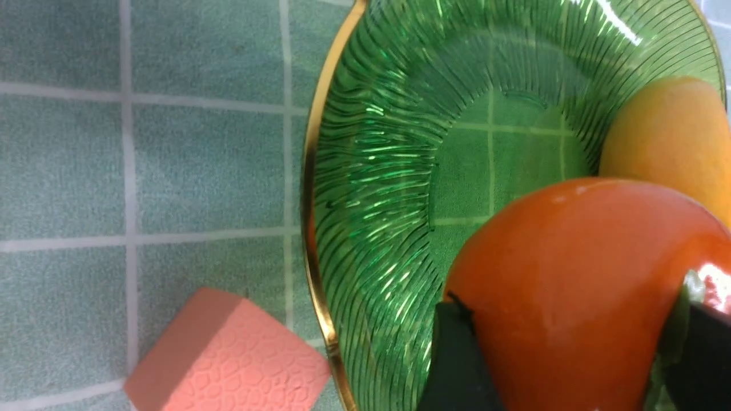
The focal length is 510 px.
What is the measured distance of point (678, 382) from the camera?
11.3 cm

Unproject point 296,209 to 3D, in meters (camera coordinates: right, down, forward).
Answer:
(-0.026, -0.001, 0.185)

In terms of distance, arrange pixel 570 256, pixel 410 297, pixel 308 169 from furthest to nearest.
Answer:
pixel 410 297
pixel 308 169
pixel 570 256

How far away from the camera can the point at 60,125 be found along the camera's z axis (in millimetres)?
144

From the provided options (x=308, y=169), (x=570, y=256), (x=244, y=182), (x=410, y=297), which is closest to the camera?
(x=570, y=256)

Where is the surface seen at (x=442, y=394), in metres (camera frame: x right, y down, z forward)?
(0.011, 0.028, 0.078)

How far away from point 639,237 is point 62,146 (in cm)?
14.6

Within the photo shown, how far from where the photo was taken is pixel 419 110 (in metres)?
0.217

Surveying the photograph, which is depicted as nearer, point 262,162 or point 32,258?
point 32,258

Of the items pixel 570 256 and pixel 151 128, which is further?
pixel 151 128

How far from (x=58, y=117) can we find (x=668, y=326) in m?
0.159

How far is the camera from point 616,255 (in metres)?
0.098

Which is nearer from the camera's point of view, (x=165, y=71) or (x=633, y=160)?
(x=165, y=71)

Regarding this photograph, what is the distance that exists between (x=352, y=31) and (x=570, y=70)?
15.3cm

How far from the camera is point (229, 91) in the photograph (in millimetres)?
171

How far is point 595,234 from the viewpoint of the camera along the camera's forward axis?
0.101 metres

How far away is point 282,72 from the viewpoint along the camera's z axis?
7.14 inches

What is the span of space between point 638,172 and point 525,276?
0.534 feet

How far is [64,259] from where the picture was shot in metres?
0.144

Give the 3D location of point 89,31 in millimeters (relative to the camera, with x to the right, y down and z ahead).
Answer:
(-80, -52, 148)

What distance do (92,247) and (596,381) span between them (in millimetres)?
134

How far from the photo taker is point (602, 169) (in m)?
0.254

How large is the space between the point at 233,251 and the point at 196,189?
0.024 m
